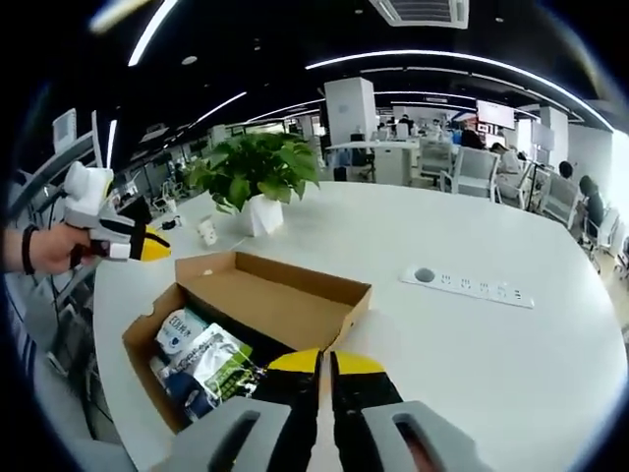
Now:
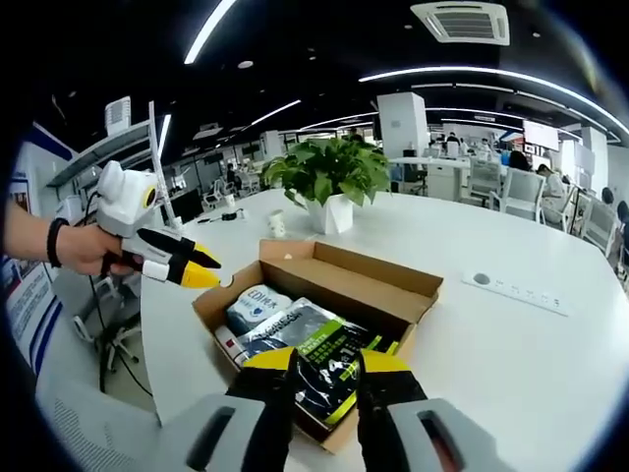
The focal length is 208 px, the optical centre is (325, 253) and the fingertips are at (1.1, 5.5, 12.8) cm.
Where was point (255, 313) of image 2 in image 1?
[173, 343]
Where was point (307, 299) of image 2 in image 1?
[218, 325]
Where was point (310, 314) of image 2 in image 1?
[219, 343]
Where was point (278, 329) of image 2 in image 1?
[190, 362]
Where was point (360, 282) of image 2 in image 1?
[281, 296]
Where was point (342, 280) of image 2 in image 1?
[261, 296]
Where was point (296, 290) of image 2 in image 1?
[213, 313]
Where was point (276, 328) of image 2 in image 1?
[189, 361]
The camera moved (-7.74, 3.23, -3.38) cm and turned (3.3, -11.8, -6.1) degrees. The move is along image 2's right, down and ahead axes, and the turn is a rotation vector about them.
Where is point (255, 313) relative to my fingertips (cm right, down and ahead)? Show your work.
Match in image 1: (173, 343)
Lens distortion: too large to triangulate
Depth ≈ 28.2 cm
Right of the camera ≈ -10.2 cm
Down from the camera ≈ 8.7 cm
From the fingertips = (right, down, depth) − fingertips = (-10.2, 8.7, 28.2) − (1.1, 5.5, 12.8) = (-11.3, 3.2, 15.4) cm
Would the fingertips close on that exact spot? no
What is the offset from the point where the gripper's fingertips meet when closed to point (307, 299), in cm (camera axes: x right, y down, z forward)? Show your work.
Match in image 1: (218, 325)
Lens distortion: too large to triangulate
Depth ≈ 29.9 cm
Right of the camera ≈ -2.7 cm
Down from the camera ≈ 6.8 cm
From the fingertips = (right, down, depth) − fingertips = (-2.7, 6.8, 29.9) − (1.1, 5.5, 12.8) = (-3.8, 1.3, 17.1) cm
Would the fingertips close on that exact spot? no
